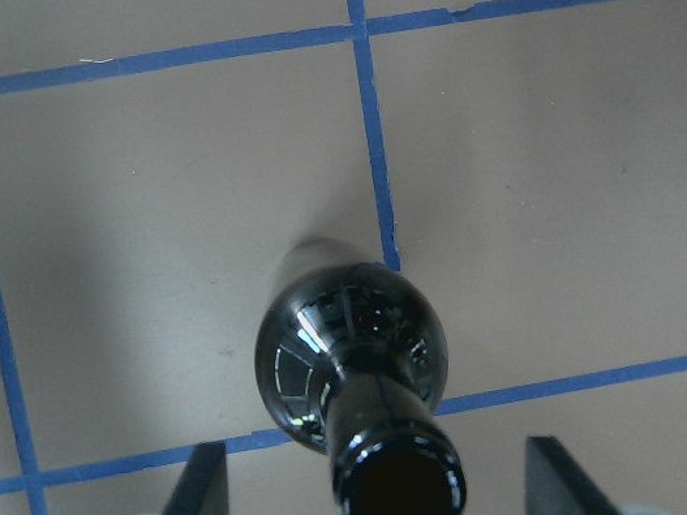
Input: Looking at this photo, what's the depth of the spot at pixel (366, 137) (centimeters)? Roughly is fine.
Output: around 36 cm
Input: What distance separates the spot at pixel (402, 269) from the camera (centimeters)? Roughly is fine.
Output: around 37 cm
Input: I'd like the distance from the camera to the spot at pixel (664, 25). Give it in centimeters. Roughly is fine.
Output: around 37 cm
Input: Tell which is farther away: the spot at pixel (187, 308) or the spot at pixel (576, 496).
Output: the spot at pixel (187, 308)
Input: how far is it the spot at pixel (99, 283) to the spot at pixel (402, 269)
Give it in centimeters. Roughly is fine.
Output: around 18 cm
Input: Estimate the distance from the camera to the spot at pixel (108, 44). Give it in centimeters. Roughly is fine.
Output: around 34 cm
